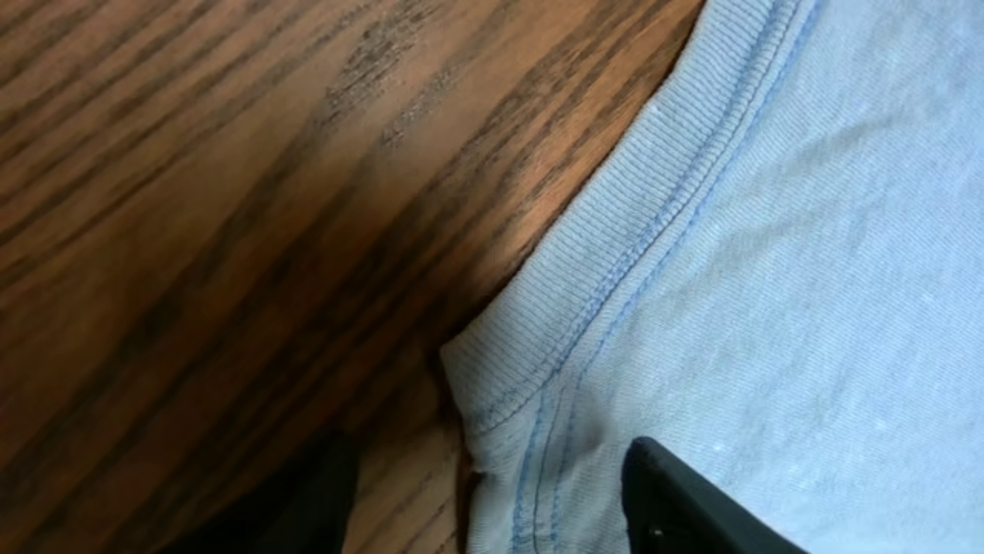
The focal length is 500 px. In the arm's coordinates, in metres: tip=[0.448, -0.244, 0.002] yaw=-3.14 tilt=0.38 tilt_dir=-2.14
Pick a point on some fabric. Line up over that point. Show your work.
Fabric: at (735, 316)
Where the gripper would land: (480, 434)
Error right in the picture ≈ 0.059 m
Error up in the picture ≈ 0.023 m
Picture right, in the arm's axes = (cos(yaw), sin(yaw)) = (cos(-3.14), sin(-3.14)) = (-1.000, -0.002)
Picture up, in the arm's axes = (-sin(yaw), cos(yaw)) = (0.002, -1.000)
Move = error right × picture right + error up × picture up = 0.059 × (-1.000, -0.002) + 0.023 × (0.002, -1.000) = (-0.059, -0.023) m
Goal = tip + move = (0.448, -0.244) + (-0.059, -0.023) = (0.389, -0.267) m
Length of the move = √((-0.059)² + (-0.023)²) = 0.063 m
Lined up before the move (within 0.02 m)? 0.063 ≥ 0.02, so no
